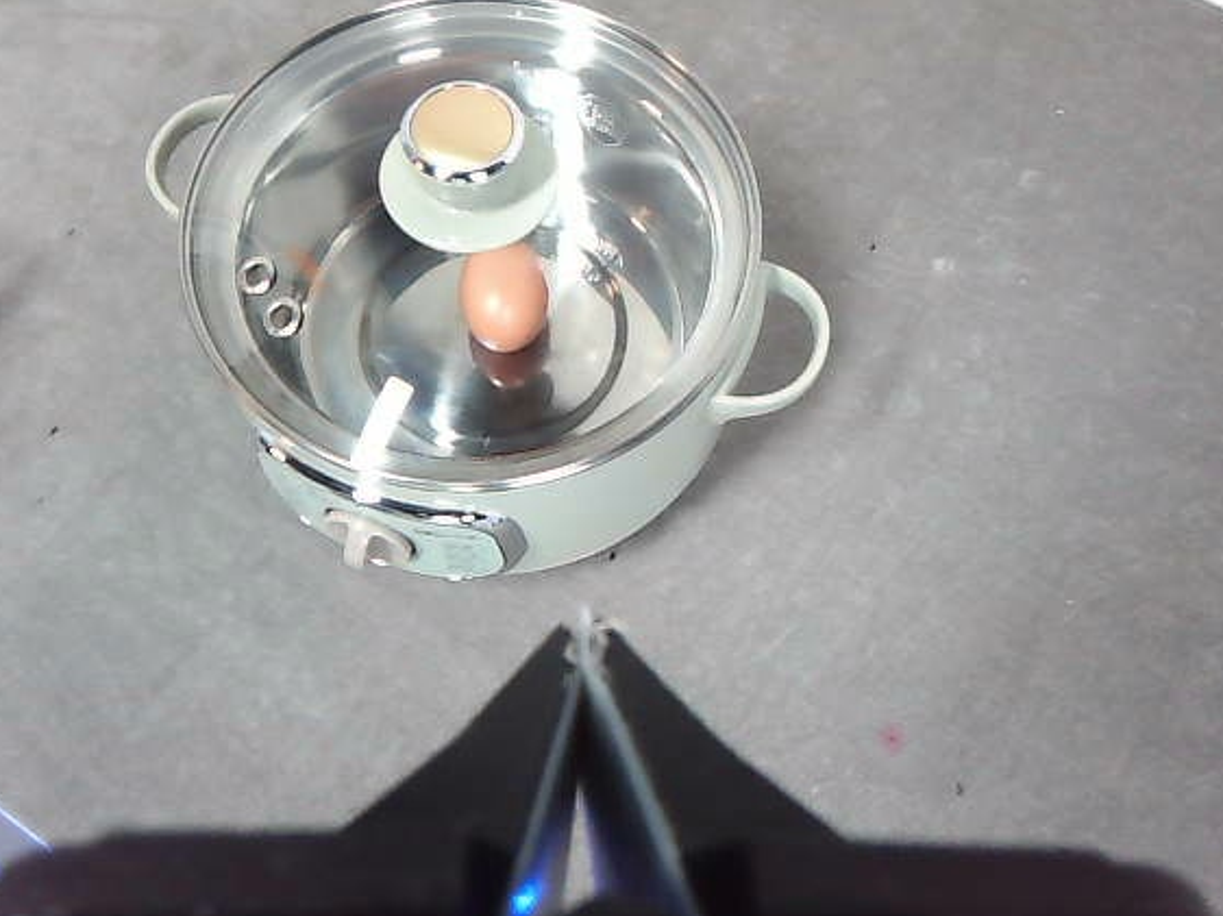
I'm about to grab the pot. How wide is it?
Around 9.1in.

distance the brown egg located at (505, 296) and the lid located at (351, 155)
Around 3.9in.

How far is the brown egg from where the picture was taken?
Around 17.6in.

Checking: how far is the pot from my camera right now?
Around 17.1in.

